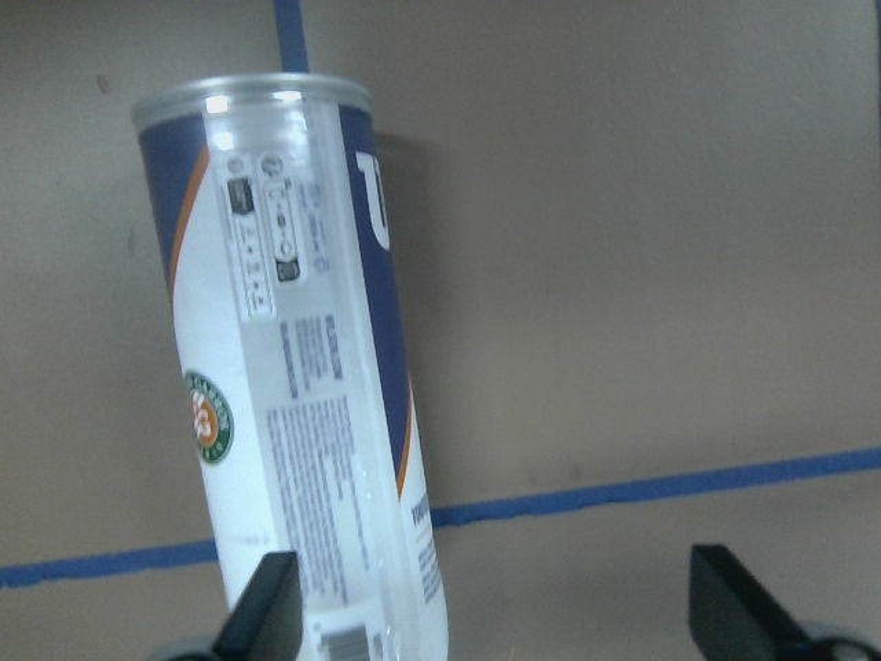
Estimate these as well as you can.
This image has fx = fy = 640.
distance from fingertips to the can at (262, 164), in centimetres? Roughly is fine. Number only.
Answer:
12
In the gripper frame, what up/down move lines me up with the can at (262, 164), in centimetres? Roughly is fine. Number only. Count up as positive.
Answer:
10
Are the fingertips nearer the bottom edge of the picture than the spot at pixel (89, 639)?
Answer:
no
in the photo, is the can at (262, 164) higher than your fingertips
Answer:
yes
